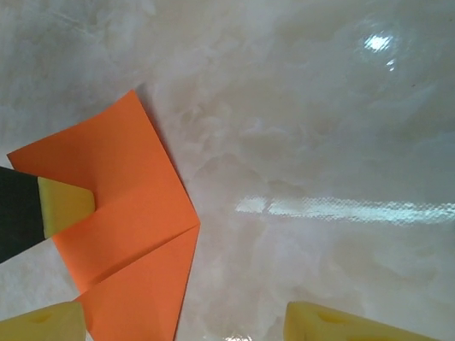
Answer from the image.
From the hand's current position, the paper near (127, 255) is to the left.
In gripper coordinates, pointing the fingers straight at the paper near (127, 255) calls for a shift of 3.5 centimetres to the left and 5.4 centimetres down.
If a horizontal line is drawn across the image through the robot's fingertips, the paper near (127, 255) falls above it.
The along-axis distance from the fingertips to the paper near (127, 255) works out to 10.1 centimetres.
